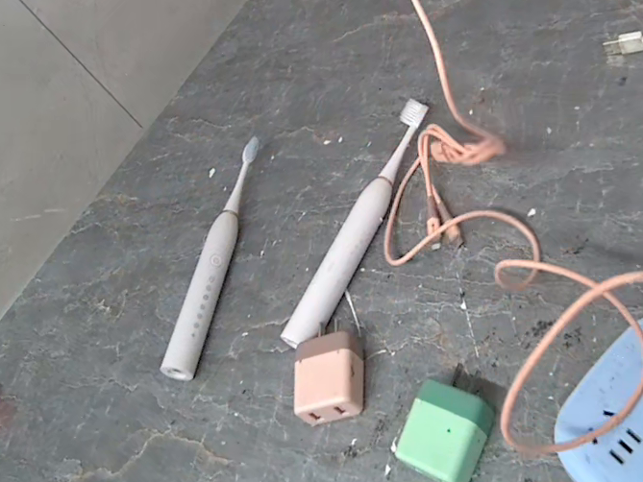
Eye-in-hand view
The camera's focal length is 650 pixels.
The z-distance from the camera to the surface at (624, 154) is 41.3 cm.
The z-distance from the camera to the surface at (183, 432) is 49.1 cm.
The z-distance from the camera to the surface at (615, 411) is 31.0 cm.
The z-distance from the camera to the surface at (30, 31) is 72.4 cm.
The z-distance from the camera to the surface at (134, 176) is 71.0 cm.
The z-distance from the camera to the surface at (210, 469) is 46.1 cm.
